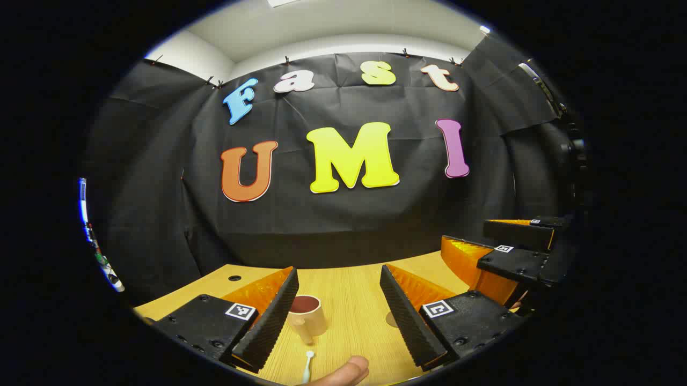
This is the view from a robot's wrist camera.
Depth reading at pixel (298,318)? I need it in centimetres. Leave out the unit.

22.2

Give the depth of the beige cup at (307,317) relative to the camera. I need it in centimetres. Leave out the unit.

22.5

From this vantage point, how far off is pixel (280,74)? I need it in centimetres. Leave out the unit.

70.2

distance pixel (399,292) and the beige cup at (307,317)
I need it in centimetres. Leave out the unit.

23.2

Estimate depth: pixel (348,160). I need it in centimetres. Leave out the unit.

64.5

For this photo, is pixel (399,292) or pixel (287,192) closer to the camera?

pixel (399,292)

